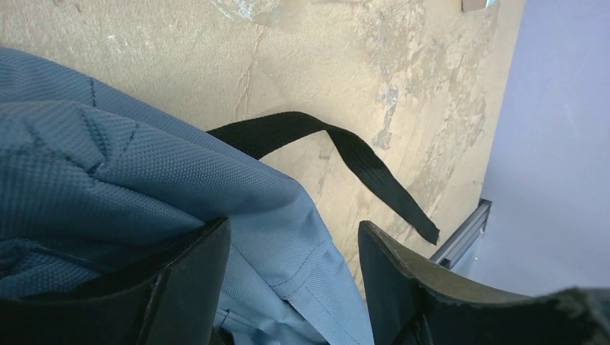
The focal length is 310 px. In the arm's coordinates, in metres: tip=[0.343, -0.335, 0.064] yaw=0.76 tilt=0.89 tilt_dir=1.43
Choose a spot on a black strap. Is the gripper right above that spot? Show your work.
Black strap: pixel (360, 154)
Spot straight below the gripper: (268, 212)
Gap right in the image ≈ 0.121 m
Gap up in the image ≈ 0.001 m
Image right, in the arm's axes = (cos(yaw), sin(yaw)) = (cos(0.76), sin(0.76)) = (0.725, 0.689)
Image up, in the arm's axes = (-sin(yaw), cos(yaw)) = (-0.689, 0.725)
Move = gap right × image right + gap up × image up = 0.121 × (0.725, 0.689) + 0.001 × (-0.689, 0.725) = (0.087, 0.084) m
Goal = tip + move = (0.343, -0.335) + (0.087, 0.084) = (0.430, -0.251) m
Distance to move = √(0.087² + 0.084²) = 0.121 m
Lined up (within 0.02 m)? 0.121 ≥ 0.02, so no
